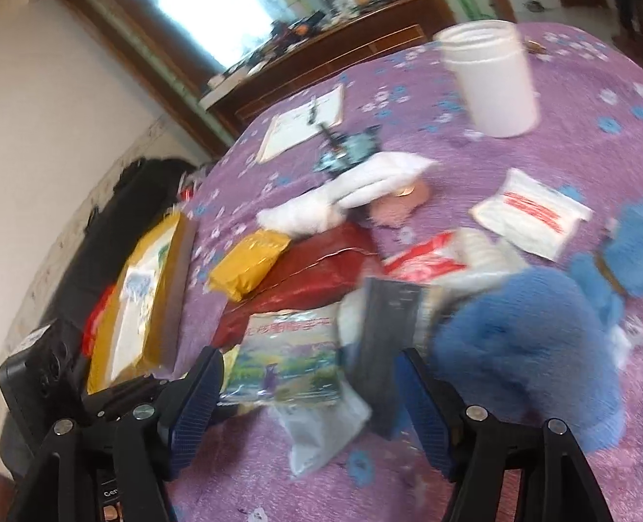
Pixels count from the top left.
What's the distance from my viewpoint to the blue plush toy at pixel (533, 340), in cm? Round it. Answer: 9 cm
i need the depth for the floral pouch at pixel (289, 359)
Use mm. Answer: 169 mm
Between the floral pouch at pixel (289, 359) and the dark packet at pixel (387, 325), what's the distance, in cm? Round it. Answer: 6 cm
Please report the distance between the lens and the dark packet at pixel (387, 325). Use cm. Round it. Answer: 14 cm
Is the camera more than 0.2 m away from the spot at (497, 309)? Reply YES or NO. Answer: NO
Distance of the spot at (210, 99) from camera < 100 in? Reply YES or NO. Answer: YES
